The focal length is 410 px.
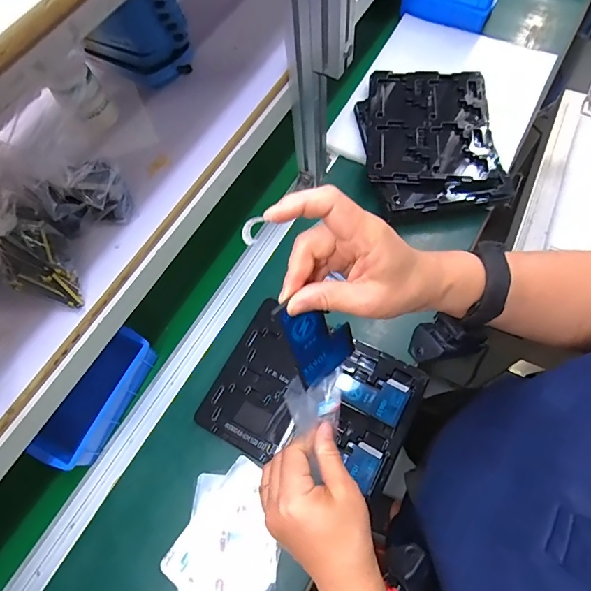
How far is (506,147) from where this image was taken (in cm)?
124.2

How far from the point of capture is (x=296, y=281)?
11.63 inches

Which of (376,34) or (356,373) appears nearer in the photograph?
(356,373)

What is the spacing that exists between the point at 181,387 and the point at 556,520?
0.517 meters

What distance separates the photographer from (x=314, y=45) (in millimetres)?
516

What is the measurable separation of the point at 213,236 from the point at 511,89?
0.819m

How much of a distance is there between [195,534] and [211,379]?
0.204 metres

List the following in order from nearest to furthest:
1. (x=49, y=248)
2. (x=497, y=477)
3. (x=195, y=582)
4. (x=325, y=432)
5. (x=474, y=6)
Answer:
(x=497, y=477) → (x=325, y=432) → (x=49, y=248) → (x=195, y=582) → (x=474, y=6)

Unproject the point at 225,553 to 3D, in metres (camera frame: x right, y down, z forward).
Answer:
(-0.091, 0.337, 0.540)

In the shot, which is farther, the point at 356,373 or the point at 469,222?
the point at 469,222

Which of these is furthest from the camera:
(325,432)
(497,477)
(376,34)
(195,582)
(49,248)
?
(376,34)

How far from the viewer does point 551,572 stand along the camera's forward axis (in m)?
0.223

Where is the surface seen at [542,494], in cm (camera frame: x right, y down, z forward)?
(15.0, 12.1, 25.2)

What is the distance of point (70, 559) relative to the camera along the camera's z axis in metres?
0.564

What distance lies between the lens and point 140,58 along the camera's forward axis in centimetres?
54.8

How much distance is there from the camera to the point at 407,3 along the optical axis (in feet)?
2.985

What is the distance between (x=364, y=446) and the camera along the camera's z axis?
0.569 m

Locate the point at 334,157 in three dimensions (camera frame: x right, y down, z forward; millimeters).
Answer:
(75, -268, 804)

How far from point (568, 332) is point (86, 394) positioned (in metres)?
0.638

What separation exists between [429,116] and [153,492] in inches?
31.03

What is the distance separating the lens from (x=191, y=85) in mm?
590

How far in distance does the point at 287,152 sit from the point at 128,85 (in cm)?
38.5

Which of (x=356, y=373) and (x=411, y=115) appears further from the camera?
(x=411, y=115)
